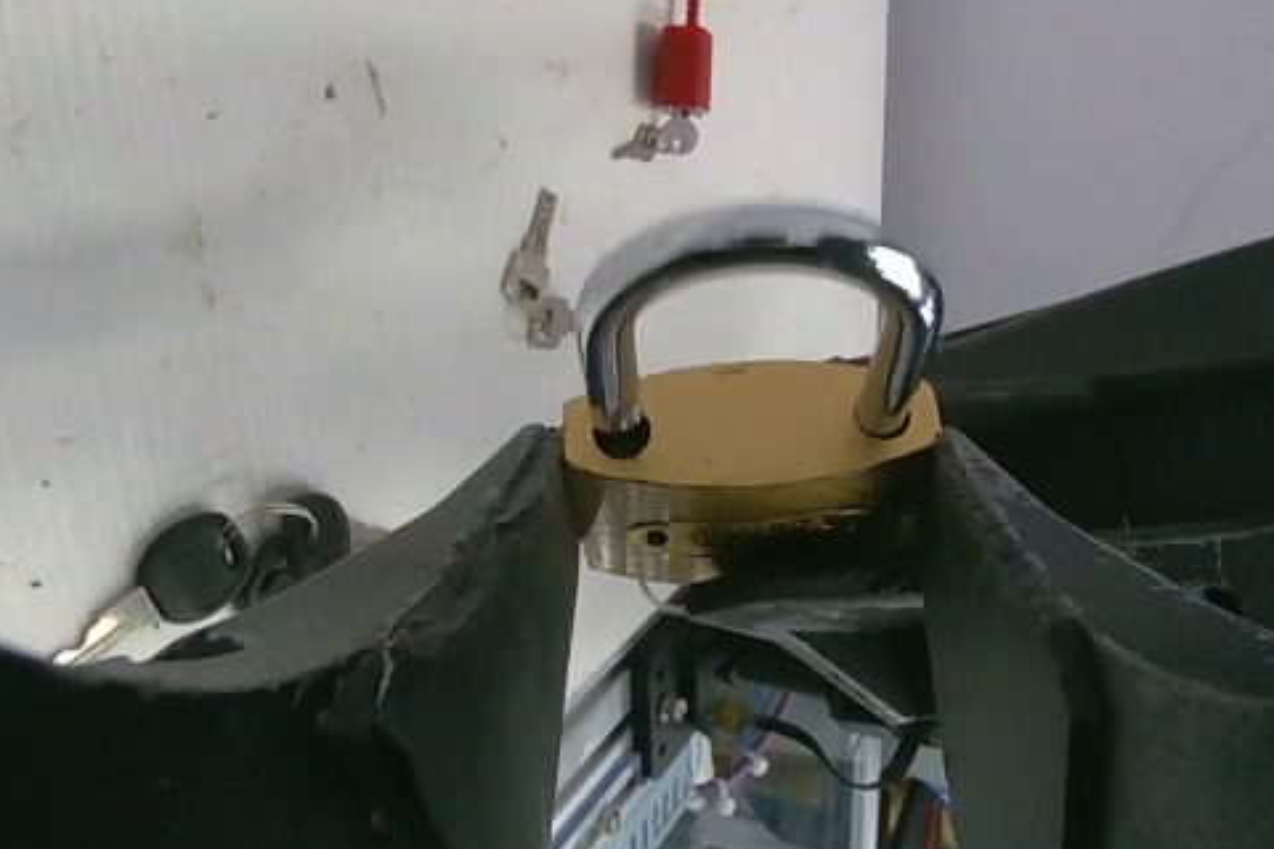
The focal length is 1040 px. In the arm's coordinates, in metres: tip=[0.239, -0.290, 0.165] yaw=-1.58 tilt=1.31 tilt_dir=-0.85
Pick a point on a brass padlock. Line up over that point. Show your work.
Brass padlock: at (696, 468)
Where the gripper would land: (55, 366)
Error right in the image ≈ -0.020 m, ignoring height (the point only appears right of the landing spot because of the viewpoint)
Error up in the image ≈ 0.004 m
Image right, in the arm's axes = (cos(yaw), sin(yaw)) = (cos(-1.58), sin(-1.58)) = (-0.009, -1.000)
Image up, in the arm's axes = (-sin(yaw), cos(yaw)) = (1.000, -0.009)
Move = error right × image right + error up × image up = -0.020 × (-0.009, -1.000) + 0.004 × (1.000, -0.009) = (0.004, 0.020) m
Target = tip + move = (0.239, -0.290) + (0.004, 0.020) = (0.243, -0.270) m
Length of the move = √(0.004² + 0.020²) = 0.02040 m
Lined up before the move (within 0.02 m)? 0.02040 ≥ 0.02, so no
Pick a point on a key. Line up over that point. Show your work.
Key: at (526, 269)
Where the gripper would land: (55, 366)
Error right in the image ≈ 0.155 m
Error up in the image ≈ 0.001 m
Image right, in the arm's axes = (cos(yaw), sin(yaw)) = (cos(-1.58), sin(-1.58)) = (-0.009, -1.000)
Image up, in the arm's axes = (-sin(yaw), cos(yaw)) = (1.000, -0.009)
Move = error right × image right + error up × image up = 0.155 × (-0.009, -1.000) + 0.001 × (1.000, -0.009) = (0.000, -0.155) m
Target = tip + move = (0.239, -0.290) + (0.000, -0.155) = (0.239, -0.445) m
Length of the move = √(0.000² + (-0.155)²) = 0.155 m
Lined up before the move (within 0.02 m)? 0.155 ≥ 0.02, so no
